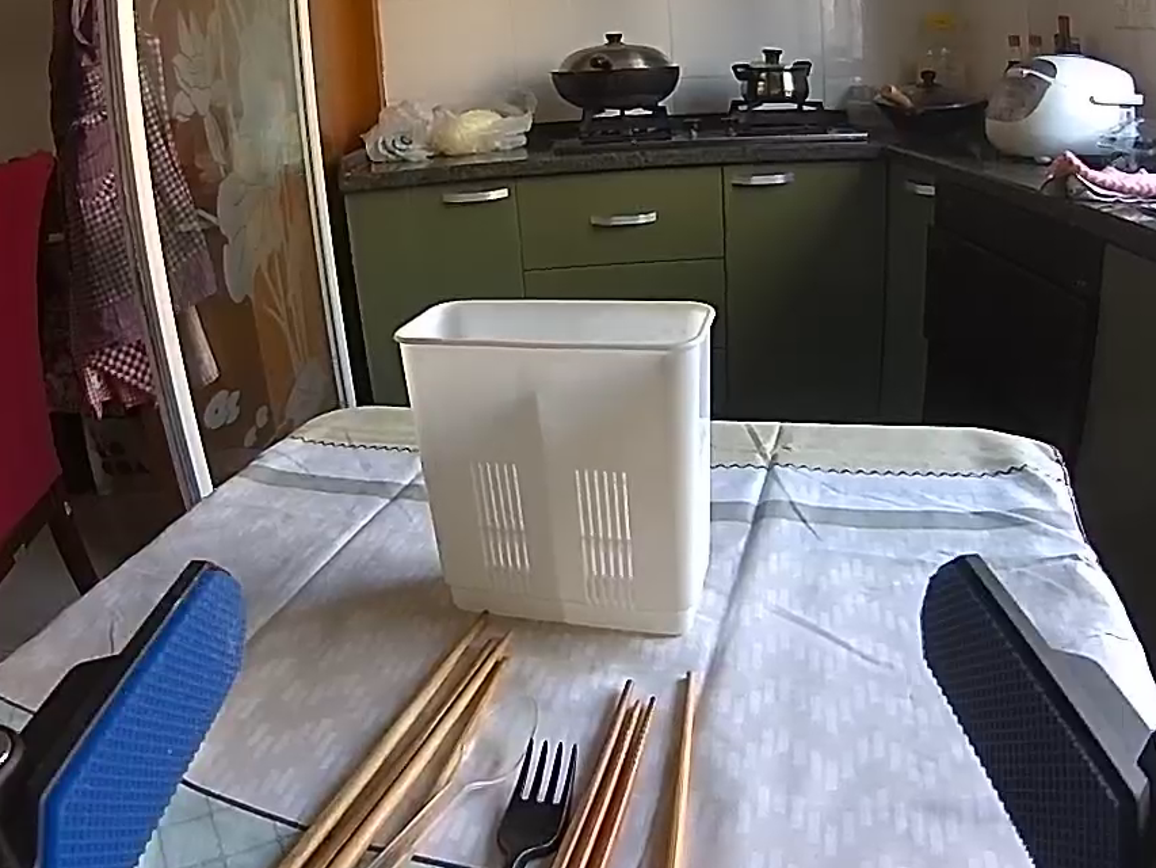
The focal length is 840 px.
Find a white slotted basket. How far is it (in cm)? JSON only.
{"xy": [561, 418], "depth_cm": 37.0}
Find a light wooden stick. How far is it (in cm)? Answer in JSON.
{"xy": [380, 754], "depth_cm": 32.7}
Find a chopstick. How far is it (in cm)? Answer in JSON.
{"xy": [621, 712], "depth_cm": 34.7}
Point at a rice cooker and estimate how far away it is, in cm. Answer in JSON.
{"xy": [1050, 106], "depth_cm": 136.0}
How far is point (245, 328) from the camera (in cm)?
134.3
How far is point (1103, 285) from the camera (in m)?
1.00
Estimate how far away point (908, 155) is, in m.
1.68
